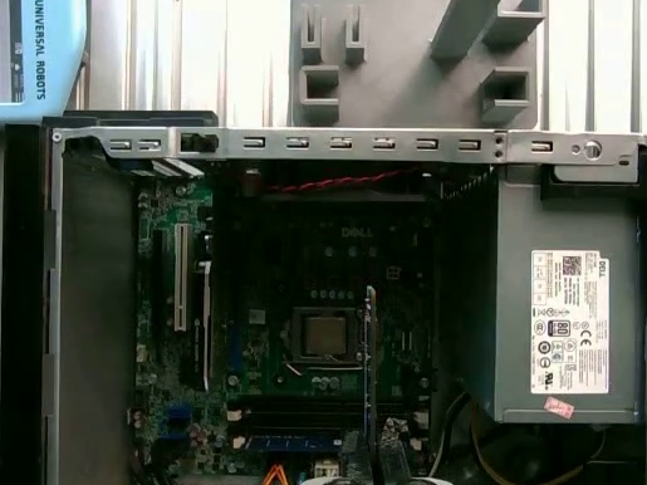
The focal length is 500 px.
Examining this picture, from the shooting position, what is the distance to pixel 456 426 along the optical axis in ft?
1.325

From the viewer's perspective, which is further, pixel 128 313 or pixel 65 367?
pixel 128 313

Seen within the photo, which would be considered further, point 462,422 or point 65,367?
point 462,422

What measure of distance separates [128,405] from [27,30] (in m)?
0.308

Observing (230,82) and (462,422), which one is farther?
(230,82)

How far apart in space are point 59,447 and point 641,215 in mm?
332

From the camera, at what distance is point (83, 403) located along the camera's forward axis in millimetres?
314

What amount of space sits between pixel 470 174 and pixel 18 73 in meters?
0.360

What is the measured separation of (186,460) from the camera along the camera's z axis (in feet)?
1.314

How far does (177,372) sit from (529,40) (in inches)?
15.89

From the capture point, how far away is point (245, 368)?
40.5cm

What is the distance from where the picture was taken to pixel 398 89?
0.420m

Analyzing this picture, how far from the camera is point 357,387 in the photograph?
402 millimetres

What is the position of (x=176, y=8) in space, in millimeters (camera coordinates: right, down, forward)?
(-125, -200, 434)

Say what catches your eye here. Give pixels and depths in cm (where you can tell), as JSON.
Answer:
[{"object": "ram", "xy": [369, 366]}, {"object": "CPU socket", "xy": [323, 333], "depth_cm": 40.0}]

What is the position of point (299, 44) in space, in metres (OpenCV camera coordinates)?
(-0.020, -0.164, 0.418)

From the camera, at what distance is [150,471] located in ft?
1.278

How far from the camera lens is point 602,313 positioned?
0.261 m
